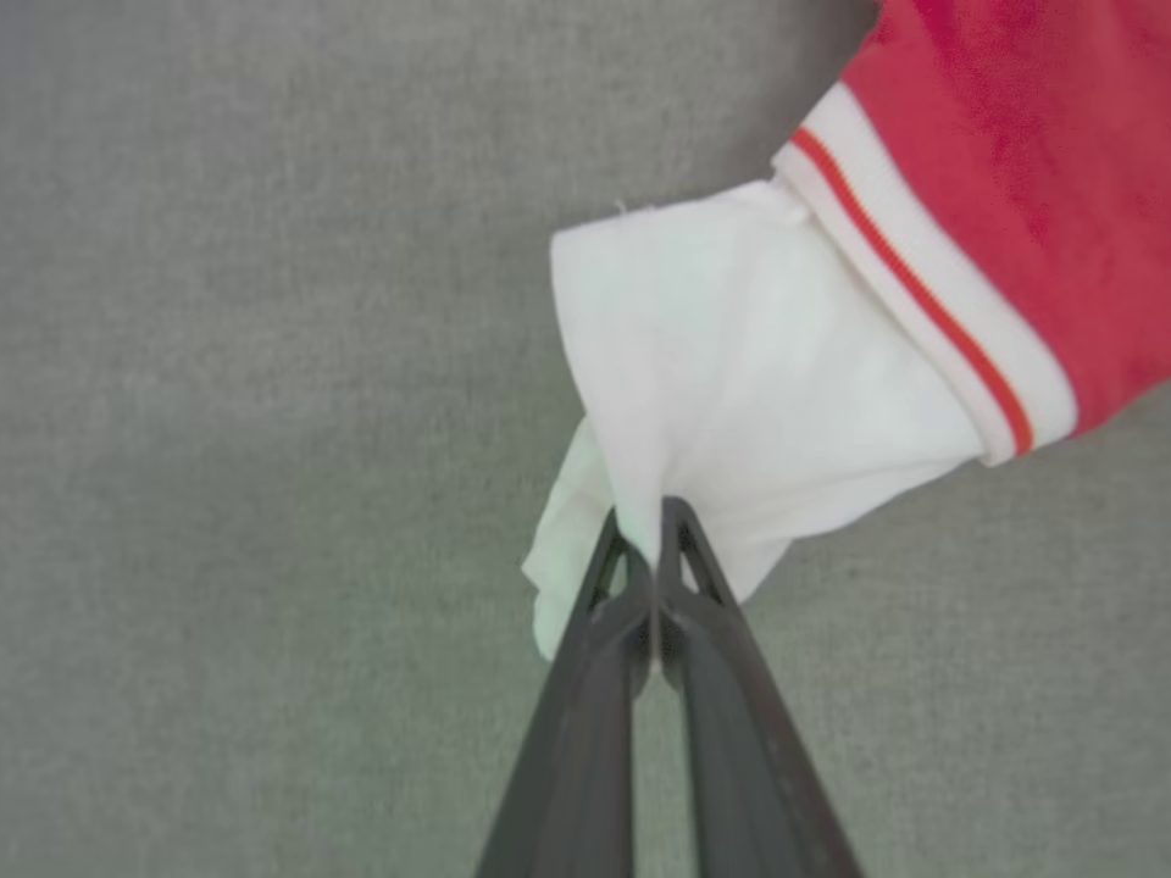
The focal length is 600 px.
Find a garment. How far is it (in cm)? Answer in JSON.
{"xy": [1111, 181], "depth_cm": 12.3}
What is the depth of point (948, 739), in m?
0.143
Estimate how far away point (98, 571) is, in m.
0.143
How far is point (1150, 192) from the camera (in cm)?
12.2
